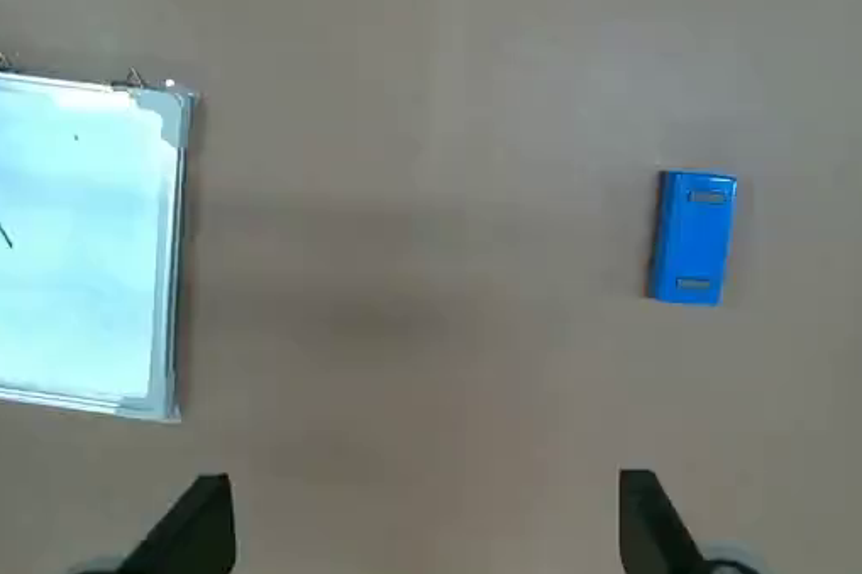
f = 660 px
Straight-line range from the fingertips to the blue eraser at x=696, y=198: 43.0 centimetres.
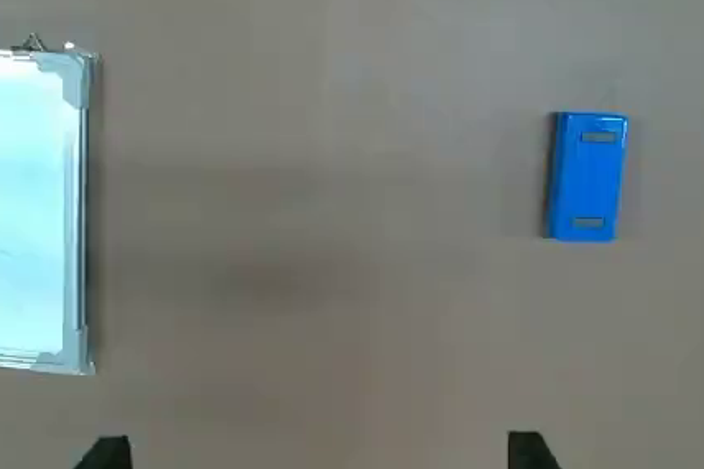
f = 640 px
Straight-line range from the fingertips to the blue block eraser at x=591, y=137: 43.4 centimetres.
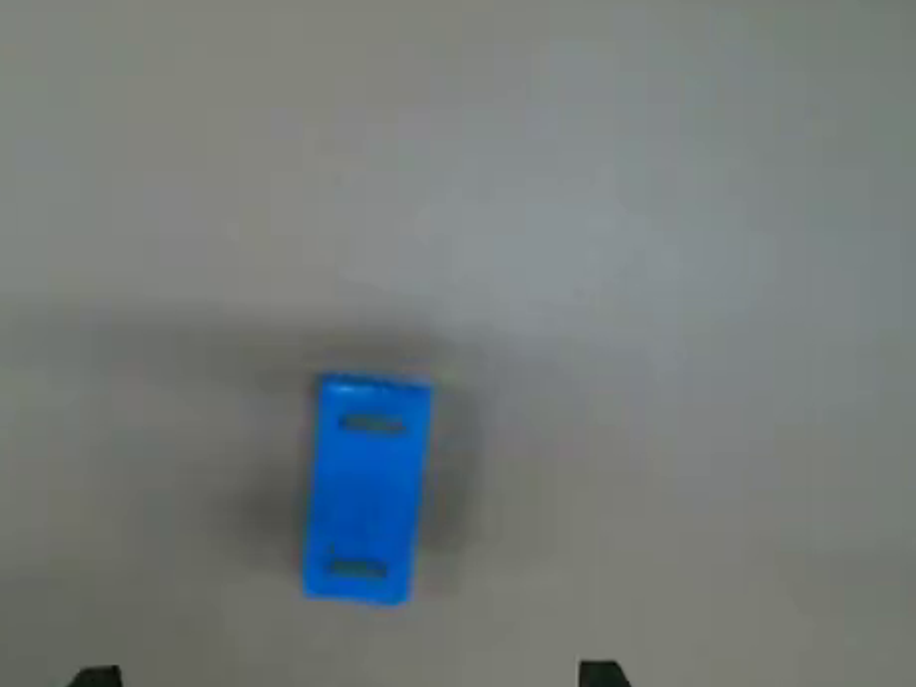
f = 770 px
Straight-line range from the fingertips to the blue eraser at x=373, y=419: 21.1 centimetres.
